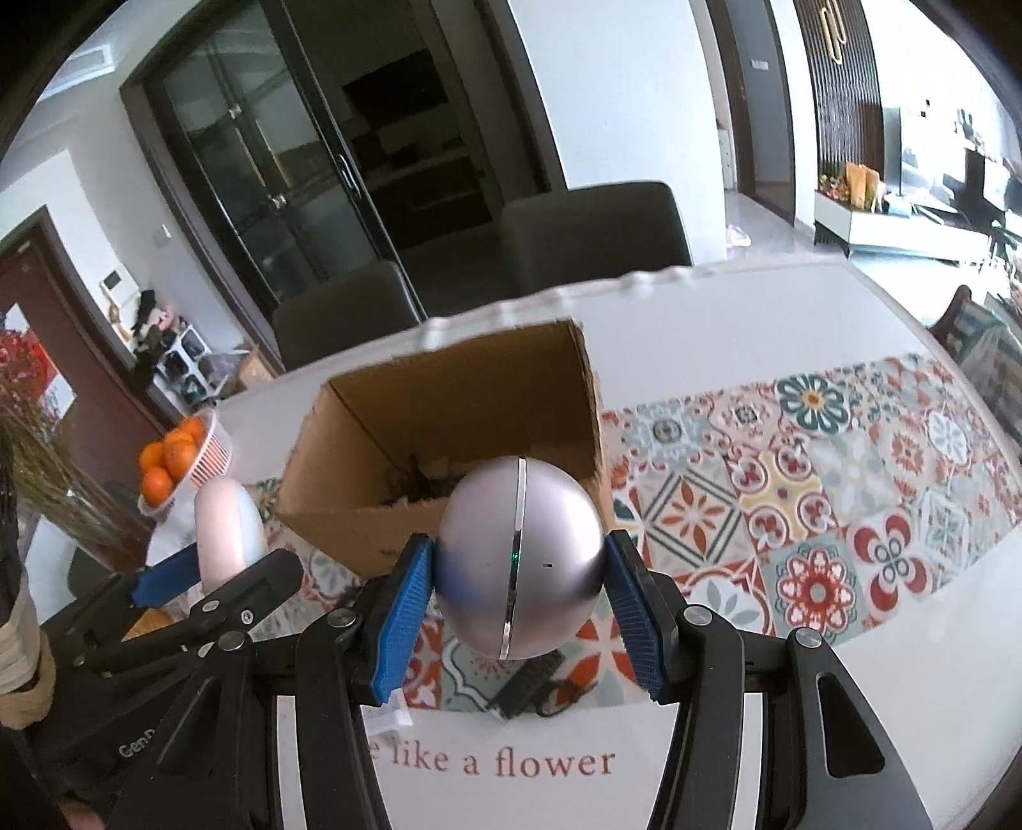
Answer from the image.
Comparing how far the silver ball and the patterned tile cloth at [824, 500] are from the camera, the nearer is the silver ball.
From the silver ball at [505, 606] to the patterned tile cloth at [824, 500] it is 336 millimeters.
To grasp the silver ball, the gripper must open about 50 millimeters.
